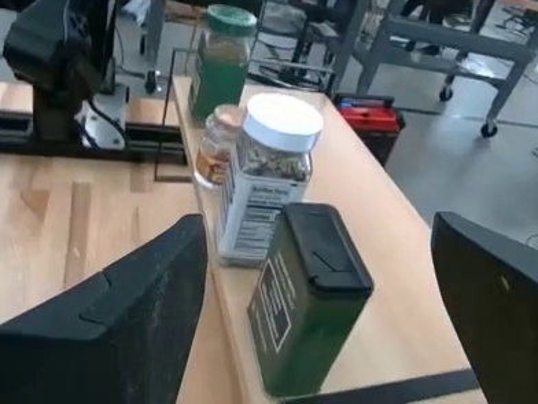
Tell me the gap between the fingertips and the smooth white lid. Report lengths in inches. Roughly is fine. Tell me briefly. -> The gap from the gripper tips to the smooth white lid is around 6 in.
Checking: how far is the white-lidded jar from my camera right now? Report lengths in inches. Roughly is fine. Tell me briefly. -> From the lens, the white-lidded jar is about 10 in away.
